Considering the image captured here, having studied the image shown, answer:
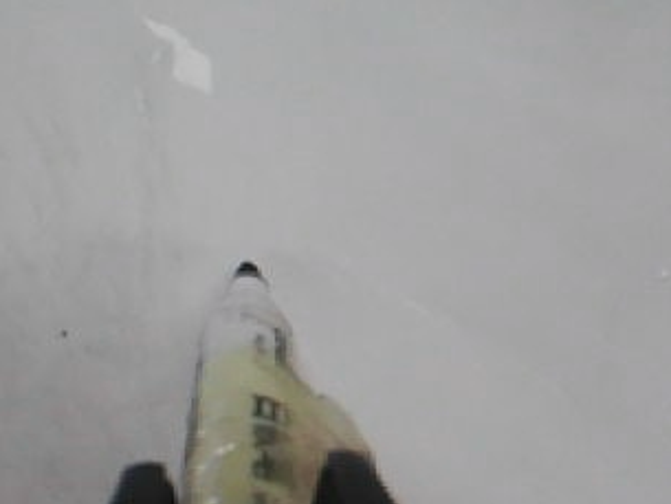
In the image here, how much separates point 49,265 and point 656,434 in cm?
12.5

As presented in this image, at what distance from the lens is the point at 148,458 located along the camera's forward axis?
0.222 metres

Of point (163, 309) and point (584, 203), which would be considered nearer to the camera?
point (584, 203)

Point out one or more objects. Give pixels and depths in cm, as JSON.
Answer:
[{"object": "marker pen", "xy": [245, 406], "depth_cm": 11.3}]

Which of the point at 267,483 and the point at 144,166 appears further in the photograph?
the point at 144,166

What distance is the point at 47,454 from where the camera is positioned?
0.227 meters

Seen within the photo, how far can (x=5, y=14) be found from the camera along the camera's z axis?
0.229m

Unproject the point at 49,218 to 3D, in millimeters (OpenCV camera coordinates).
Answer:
(-61, -7, 226)

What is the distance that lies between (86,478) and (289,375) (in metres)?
0.054

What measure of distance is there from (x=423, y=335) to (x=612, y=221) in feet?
0.126

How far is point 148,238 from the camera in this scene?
0.217m

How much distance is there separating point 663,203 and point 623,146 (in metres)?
0.011

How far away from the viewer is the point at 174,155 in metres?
0.215

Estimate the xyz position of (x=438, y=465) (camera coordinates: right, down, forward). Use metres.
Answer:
(0.019, 0.039, 0.197)

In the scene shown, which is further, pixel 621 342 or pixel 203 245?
pixel 203 245

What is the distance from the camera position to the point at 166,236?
0.216 meters

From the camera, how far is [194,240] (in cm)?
21.4

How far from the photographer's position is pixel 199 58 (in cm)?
21.2
